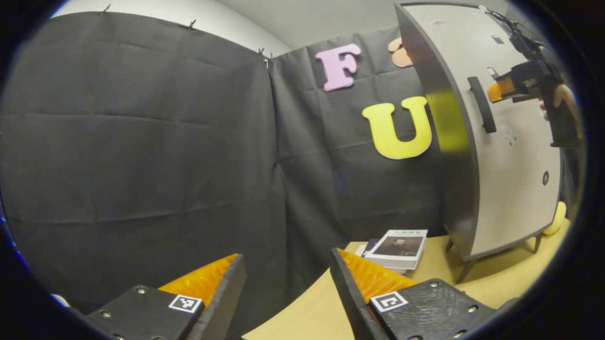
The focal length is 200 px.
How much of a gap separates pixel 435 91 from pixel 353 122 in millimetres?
560

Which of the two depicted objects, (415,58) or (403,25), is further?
(415,58)

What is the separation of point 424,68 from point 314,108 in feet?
2.383

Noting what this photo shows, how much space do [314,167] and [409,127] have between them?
0.582 m

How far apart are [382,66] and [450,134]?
76.1 centimetres

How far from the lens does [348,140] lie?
105.7 centimetres

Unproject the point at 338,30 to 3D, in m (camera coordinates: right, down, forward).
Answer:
(0.589, -2.291, 2.182)

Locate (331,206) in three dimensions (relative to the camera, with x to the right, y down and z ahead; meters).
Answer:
(0.165, 0.232, 1.095)

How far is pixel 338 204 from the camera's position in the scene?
1.077m

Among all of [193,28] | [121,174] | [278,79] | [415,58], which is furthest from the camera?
[278,79]

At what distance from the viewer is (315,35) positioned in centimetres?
232.5

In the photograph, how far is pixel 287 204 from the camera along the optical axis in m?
1.168

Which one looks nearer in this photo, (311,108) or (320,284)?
(320,284)

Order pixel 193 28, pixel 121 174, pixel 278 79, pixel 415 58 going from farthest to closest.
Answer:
pixel 278 79 > pixel 193 28 > pixel 415 58 > pixel 121 174

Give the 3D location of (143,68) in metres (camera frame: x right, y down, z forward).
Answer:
(-0.650, -0.471, 0.512)

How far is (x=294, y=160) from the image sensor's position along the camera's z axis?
1.157 m

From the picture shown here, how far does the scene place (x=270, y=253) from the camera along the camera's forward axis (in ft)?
3.155

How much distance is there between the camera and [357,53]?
103.9 centimetres

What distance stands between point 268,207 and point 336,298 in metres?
0.652

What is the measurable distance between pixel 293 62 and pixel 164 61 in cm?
90.8

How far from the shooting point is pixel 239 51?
3.519 feet

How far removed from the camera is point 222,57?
0.930 m

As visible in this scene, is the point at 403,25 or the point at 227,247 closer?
the point at 403,25
